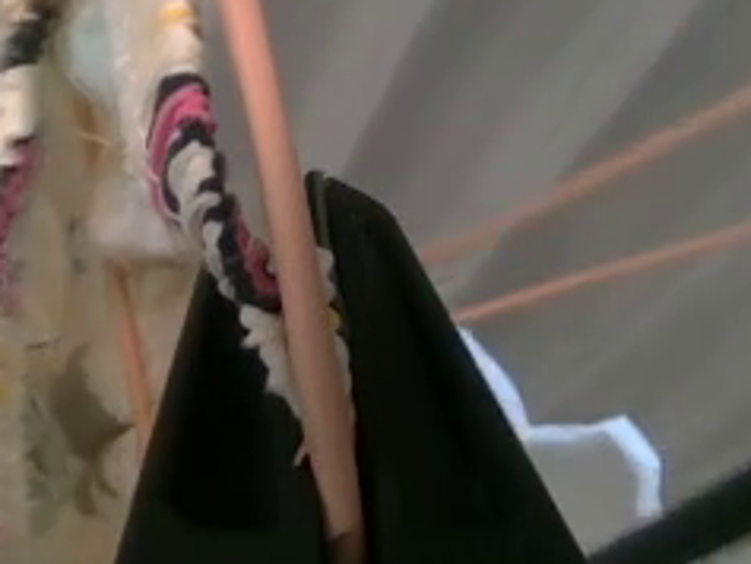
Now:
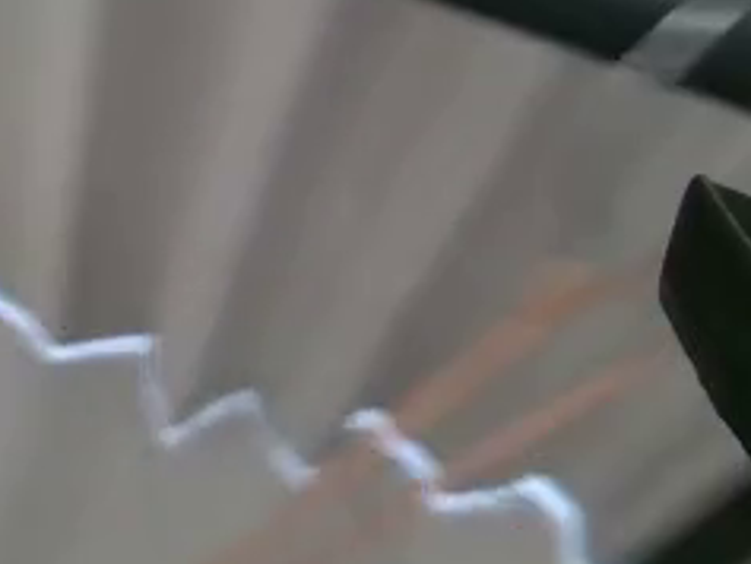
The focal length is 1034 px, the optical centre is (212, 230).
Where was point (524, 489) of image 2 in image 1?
[608, 429]
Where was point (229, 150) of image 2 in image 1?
[364, 41]
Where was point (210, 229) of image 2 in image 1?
[332, 123]
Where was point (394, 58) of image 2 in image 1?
out of view
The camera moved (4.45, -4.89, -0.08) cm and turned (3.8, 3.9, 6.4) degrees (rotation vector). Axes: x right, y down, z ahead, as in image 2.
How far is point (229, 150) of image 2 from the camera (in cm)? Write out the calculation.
In image 1: (364, 41)
Lens distortion: small
With the camera's turn undone = (364, 41) rotated by (-3.8, -3.9, -6.4) degrees = (274, 101)
Parallax in y = 101 - 150 = -49 px
Pixels from centre = 101 - 230 = -129 px
Depth = (focal length * move down - pixels from centre * move ahead) / parallax = (1034 * (-4.89) - (-129) * (-0.08)) / (-49) = (-5056.26 - 10.32) / (-49) = -5066.58 / (-49) = 103.4 cm
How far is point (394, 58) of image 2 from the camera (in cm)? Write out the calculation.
In image 1: out of view, so can't triangulate
Depth by eye ~ 89.2 cm
